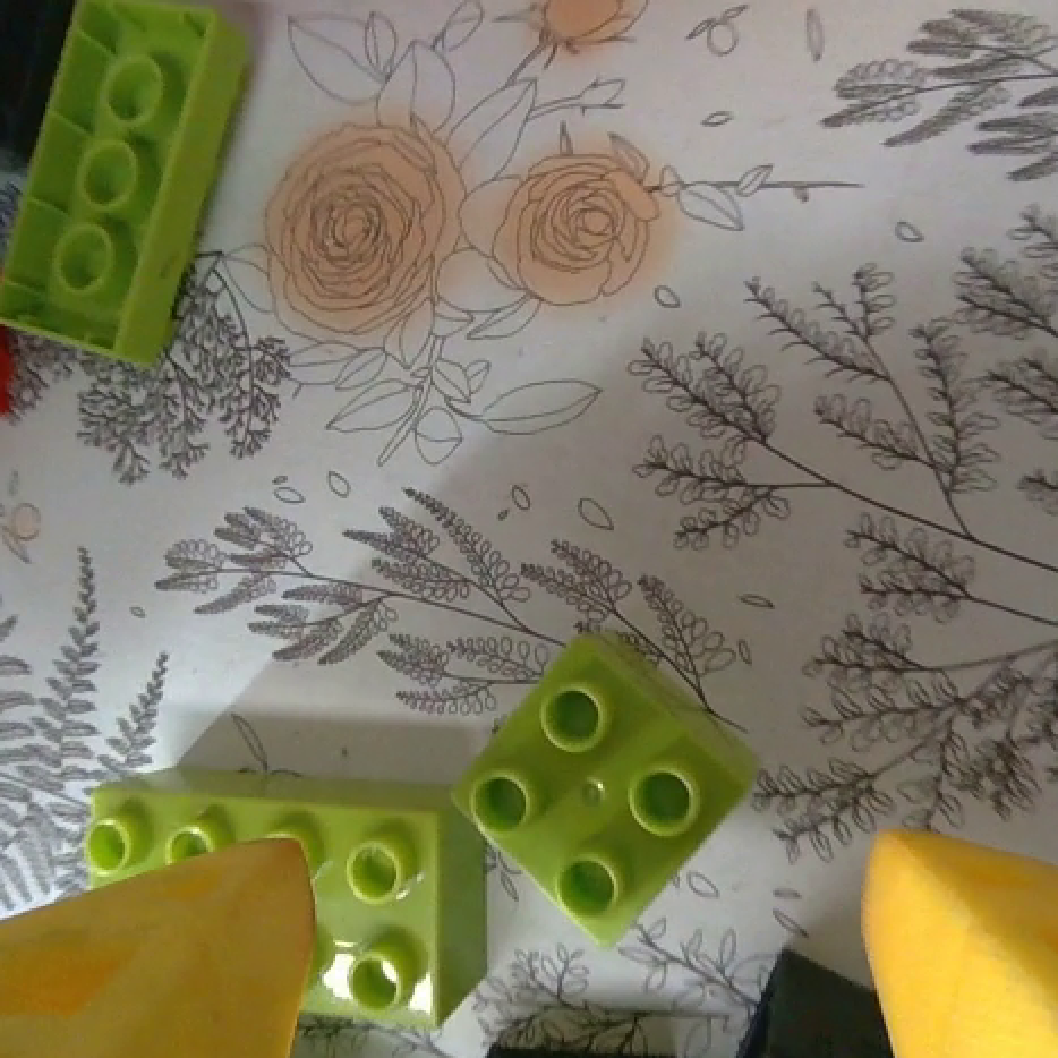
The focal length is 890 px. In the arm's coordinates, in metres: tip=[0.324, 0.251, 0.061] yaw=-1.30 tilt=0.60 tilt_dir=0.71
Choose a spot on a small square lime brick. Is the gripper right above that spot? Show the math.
Small square lime brick: pixel (601, 787)
Where the gripper would land: (640, 828)
Gap right in the picture ≈ -0.006 m
Gap up in the picture ≈ 0.005 m
Picture right, in the arm's axes = (cos(yaw), sin(yaw)) = (cos(-1.30), sin(-1.30)) = (0.267, -0.964)
Picture up, in the arm's axes = (-sin(yaw), cos(yaw)) = (0.964, 0.267)
Move = gap right × picture right + gap up × picture up = -0.006 × (0.267, -0.964) + 0.005 × (0.964, 0.267) = (0.003, 0.007) m
New position = tip + move = (0.324, 0.251) + (0.003, 0.007) = (0.327, 0.258) m
Distance to move = √(0.003² + 0.007²) = 0.008 m
Lined up (within 0.02 m)? 0.008 < 0.02, so yes
